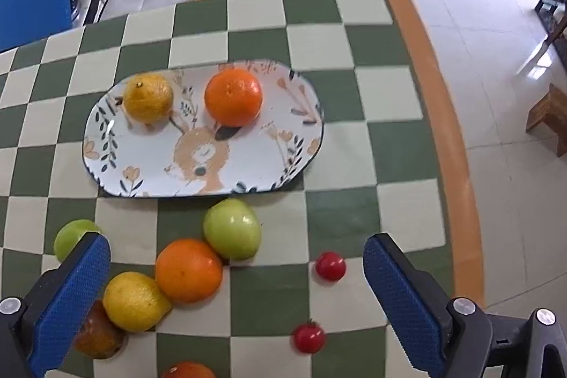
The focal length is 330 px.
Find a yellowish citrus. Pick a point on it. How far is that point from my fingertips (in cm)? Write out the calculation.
Where the fingertips would meet: pixel (238, 234), depth: about 12.9 cm
Yellowish citrus: pixel (148, 97), depth: about 34.3 cm
Forward = object depth - fingertip depth = 34.3 - 12.9 = 21.4 cm
Right of the fingertips: about -9.4 cm
Down from the fingertips: about -8.5 cm
Total distance = sqrt(forward^2 + right^2 + down^2) = sqrt(21.4^2 + (-9.4)^2 + (-8.5)^2) = 24.9 cm
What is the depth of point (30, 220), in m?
0.368
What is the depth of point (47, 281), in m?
0.078
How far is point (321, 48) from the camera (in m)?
0.404
